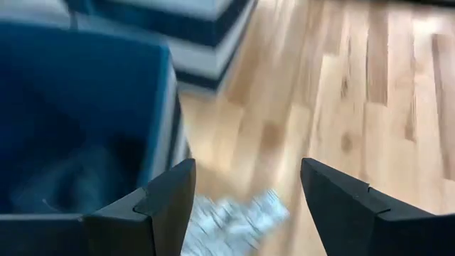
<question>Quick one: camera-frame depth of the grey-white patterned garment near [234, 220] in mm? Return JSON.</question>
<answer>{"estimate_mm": 367}</answer>
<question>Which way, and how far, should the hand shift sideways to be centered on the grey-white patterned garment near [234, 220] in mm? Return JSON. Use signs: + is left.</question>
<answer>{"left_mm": 2}</answer>
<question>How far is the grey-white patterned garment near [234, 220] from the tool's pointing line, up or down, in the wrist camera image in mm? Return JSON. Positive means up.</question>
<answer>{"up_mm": -207}</answer>
